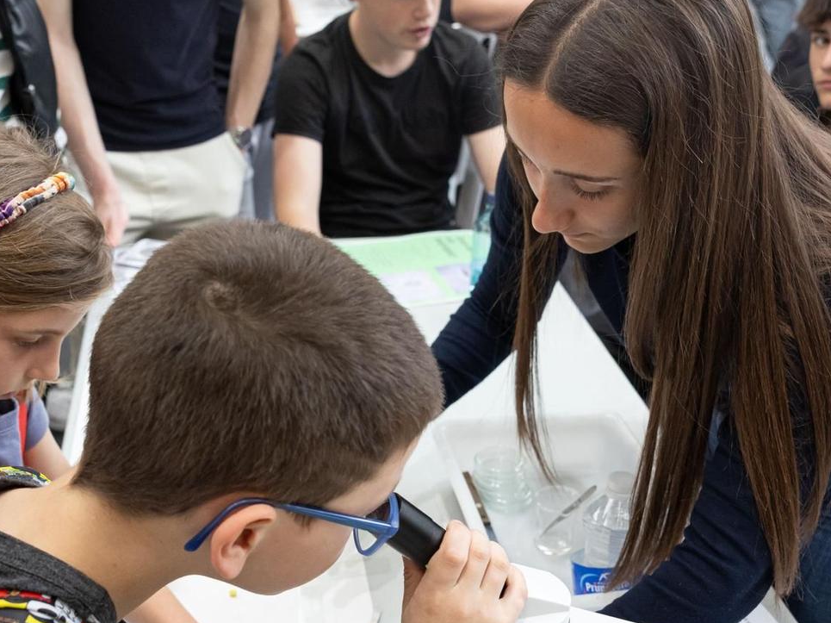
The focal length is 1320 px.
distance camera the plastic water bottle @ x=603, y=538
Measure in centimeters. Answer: Maybe 127.1 centimeters.
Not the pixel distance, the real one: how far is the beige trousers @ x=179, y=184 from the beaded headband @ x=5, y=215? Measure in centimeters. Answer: Roughly 99.1 centimeters.
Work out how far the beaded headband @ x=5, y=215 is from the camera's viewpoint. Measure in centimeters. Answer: The camera is 117.1 centimeters from the beaded headband @ x=5, y=215.
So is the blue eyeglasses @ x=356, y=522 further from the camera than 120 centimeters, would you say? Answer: no
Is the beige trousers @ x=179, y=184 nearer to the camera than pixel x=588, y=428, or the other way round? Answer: That's pixel x=588, y=428.
